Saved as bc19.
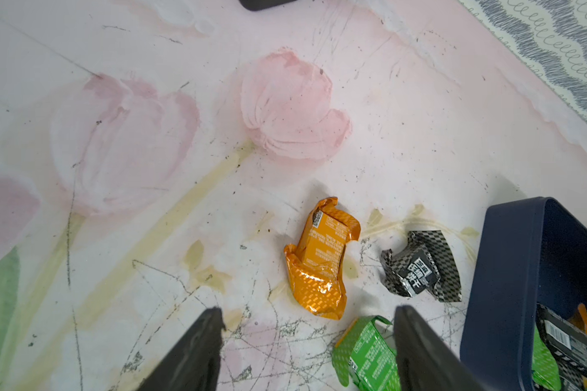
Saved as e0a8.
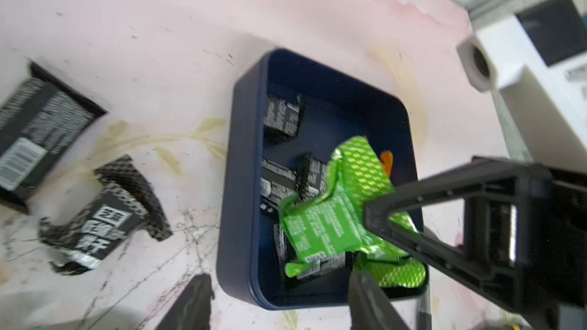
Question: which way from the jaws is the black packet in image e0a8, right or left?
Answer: Left

